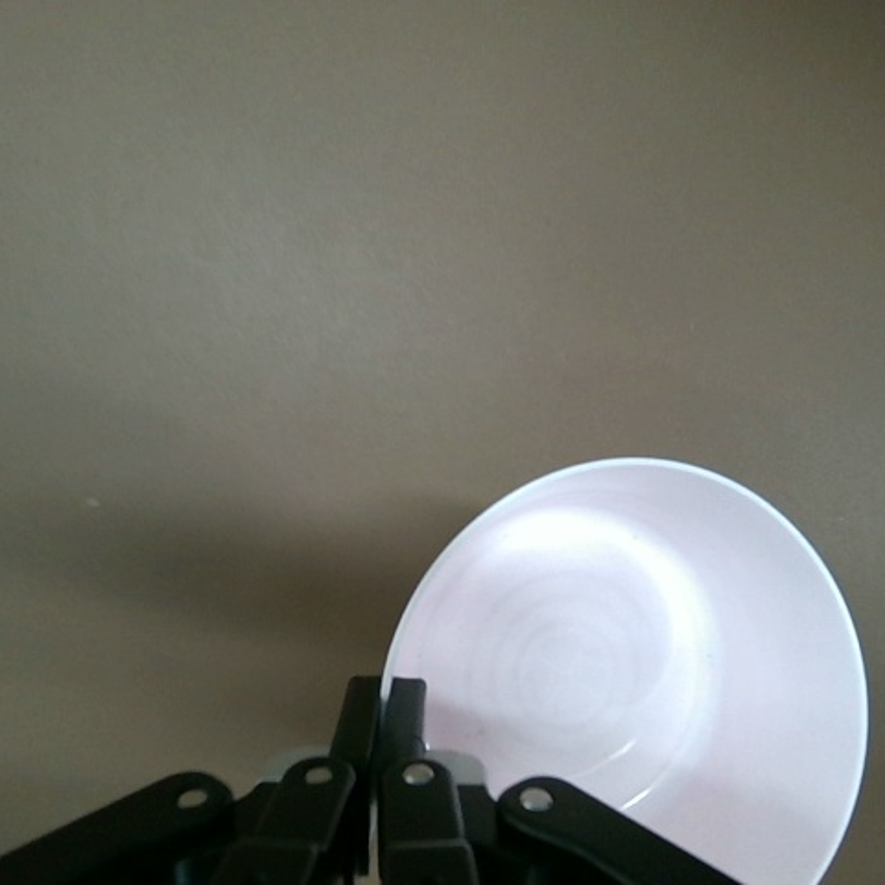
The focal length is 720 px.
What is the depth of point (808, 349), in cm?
34.9
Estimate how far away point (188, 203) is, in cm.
29.6
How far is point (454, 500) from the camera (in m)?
0.325
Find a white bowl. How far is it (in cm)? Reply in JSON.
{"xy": [631, 635], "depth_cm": 20.1}
